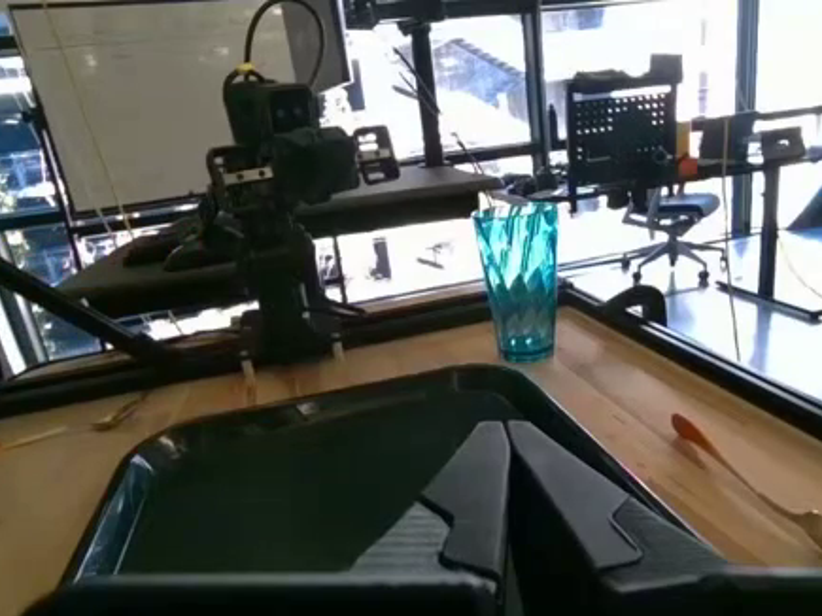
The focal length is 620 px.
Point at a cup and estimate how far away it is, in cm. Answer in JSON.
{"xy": [518, 227], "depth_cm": 62.0}
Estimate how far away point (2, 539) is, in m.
0.444
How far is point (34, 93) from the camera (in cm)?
262.4
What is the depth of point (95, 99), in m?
2.683
